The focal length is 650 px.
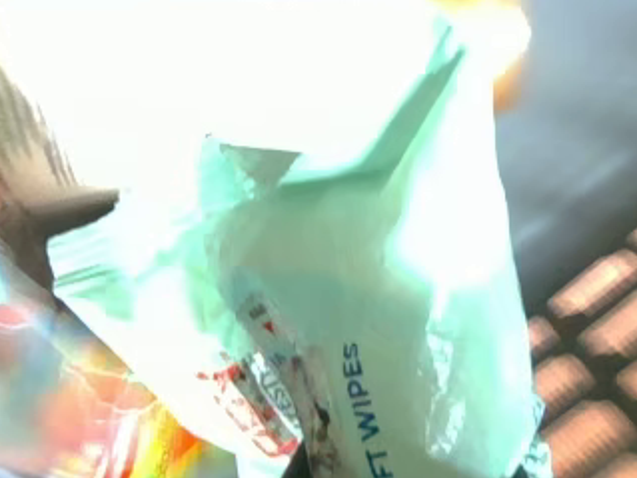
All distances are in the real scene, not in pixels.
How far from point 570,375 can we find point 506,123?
0.280 ft

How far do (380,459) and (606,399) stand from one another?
0.441 ft

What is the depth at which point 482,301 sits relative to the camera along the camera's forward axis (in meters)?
0.07

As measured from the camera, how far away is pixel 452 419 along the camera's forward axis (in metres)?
0.07

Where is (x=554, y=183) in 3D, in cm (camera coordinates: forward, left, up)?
(22.0, -8.3, 2.0)

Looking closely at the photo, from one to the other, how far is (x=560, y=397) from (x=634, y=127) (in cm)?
9.8

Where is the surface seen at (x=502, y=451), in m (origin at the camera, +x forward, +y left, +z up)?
(0.067, -0.019, -0.022)

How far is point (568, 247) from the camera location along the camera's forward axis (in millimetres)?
220

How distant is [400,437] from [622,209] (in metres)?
0.18

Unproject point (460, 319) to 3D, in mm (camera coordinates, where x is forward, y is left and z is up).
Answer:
(72, -16, -9)

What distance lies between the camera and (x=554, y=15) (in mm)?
204

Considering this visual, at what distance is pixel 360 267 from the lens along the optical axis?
0.236 feet

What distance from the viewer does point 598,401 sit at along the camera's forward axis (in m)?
0.18

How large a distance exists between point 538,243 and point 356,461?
0.17 m

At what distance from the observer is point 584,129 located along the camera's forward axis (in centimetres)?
21.5

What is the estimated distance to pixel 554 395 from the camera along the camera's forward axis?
190 mm

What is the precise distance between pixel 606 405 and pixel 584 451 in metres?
0.01

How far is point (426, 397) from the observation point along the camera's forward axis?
69 mm
